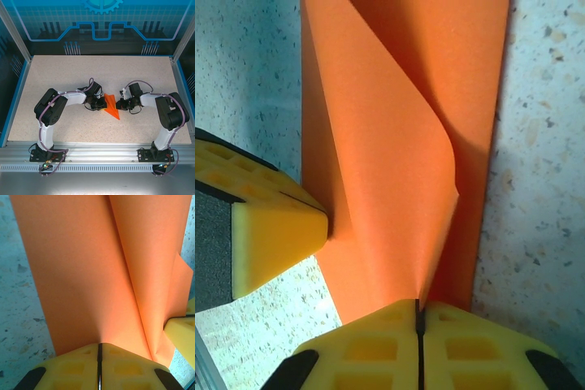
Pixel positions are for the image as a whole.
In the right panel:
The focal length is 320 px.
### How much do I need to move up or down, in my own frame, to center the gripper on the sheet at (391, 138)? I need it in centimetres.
4.7 up

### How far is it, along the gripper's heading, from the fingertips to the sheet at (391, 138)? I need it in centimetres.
2.3

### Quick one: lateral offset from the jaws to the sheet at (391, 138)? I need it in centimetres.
0.9 left

